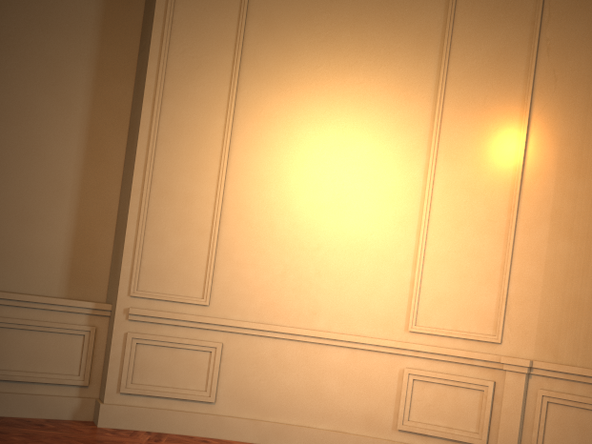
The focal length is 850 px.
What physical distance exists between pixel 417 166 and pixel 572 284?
1.47m

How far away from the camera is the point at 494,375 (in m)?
5.59

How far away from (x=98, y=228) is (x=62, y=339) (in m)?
0.93

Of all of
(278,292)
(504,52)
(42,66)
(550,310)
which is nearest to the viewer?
(550,310)

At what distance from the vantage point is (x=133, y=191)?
21.0ft

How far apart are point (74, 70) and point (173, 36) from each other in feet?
2.85

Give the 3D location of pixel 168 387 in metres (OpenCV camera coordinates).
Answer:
(-0.94, 1.22, 6.31)

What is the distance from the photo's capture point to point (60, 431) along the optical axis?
5.89 metres

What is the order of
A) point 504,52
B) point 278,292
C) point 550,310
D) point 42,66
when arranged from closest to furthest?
point 550,310, point 504,52, point 278,292, point 42,66

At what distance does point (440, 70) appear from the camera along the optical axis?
20.3 feet

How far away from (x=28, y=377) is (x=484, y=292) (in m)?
3.34

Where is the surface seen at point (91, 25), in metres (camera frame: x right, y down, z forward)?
(-1.54, -1.49, 6.90)

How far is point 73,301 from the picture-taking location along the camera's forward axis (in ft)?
21.1

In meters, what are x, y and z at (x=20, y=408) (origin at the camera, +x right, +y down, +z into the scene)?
(-1.98, 1.35, 6.28)

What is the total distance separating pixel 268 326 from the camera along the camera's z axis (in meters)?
6.27

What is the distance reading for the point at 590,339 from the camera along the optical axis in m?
5.15

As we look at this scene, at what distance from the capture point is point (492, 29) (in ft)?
19.8

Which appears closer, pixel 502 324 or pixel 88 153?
pixel 502 324

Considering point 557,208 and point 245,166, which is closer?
point 557,208

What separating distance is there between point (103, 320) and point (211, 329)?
32.8 inches

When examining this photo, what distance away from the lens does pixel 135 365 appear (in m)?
6.31

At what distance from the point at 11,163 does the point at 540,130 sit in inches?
153

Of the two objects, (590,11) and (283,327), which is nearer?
(590,11)
